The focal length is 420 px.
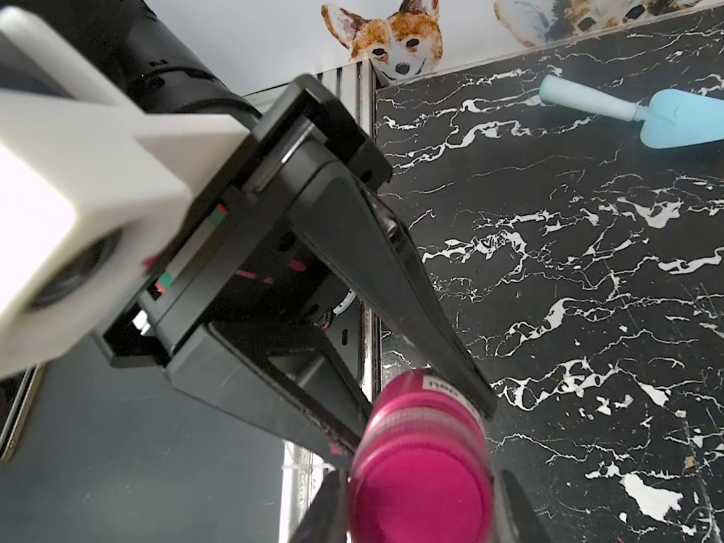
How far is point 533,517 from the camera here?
0.08 meters

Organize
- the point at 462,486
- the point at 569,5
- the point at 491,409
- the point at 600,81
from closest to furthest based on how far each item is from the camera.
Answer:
1. the point at 462,486
2. the point at 491,409
3. the point at 600,81
4. the point at 569,5

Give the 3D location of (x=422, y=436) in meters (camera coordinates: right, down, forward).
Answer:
(0.013, 0.031, 0.087)

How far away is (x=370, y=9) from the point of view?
0.51 metres

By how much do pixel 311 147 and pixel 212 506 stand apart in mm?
418

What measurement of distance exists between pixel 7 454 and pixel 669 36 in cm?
86.6

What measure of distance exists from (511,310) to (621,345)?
0.329ft

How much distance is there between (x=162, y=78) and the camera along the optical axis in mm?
162

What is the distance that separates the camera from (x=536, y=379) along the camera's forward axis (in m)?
0.36

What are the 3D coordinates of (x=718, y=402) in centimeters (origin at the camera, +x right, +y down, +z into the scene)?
(28.7, 9.9, 30.3)

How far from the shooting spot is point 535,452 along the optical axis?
345mm

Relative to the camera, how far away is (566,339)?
1.193 ft

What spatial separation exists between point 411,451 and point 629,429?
0.33 metres

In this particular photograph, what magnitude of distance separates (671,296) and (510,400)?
169 mm

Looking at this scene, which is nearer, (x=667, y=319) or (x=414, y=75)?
(x=667, y=319)

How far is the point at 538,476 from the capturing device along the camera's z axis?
338 mm

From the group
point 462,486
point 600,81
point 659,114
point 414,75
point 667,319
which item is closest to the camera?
point 462,486

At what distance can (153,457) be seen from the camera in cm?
48.1

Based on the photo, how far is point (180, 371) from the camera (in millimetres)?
125

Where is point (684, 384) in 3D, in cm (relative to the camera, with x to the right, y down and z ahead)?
(26.7, 8.8, 31.6)

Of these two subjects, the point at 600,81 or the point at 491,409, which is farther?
the point at 600,81

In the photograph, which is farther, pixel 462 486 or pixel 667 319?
pixel 667 319

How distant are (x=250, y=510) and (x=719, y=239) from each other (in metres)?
0.49
